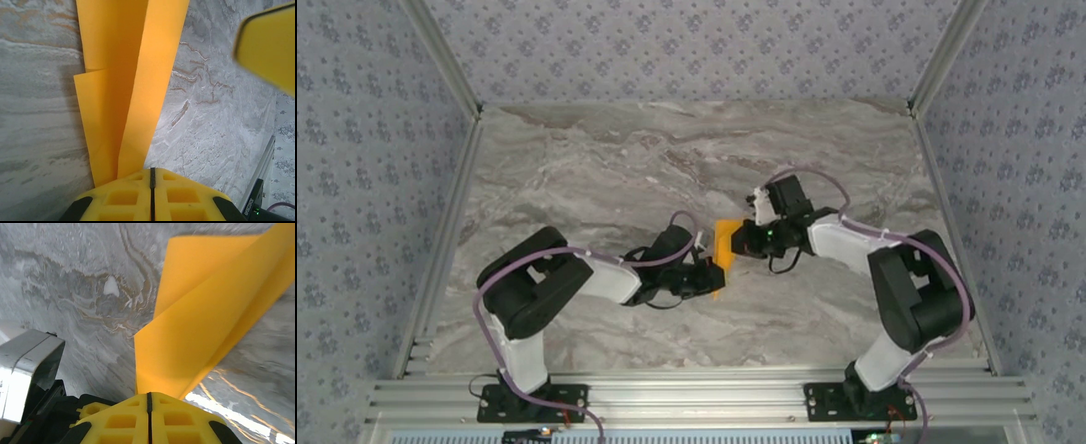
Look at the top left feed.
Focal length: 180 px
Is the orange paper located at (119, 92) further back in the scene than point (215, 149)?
no
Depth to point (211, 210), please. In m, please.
0.055 metres
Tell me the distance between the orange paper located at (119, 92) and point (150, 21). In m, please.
0.028 metres
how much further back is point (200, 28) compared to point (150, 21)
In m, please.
0.064 metres
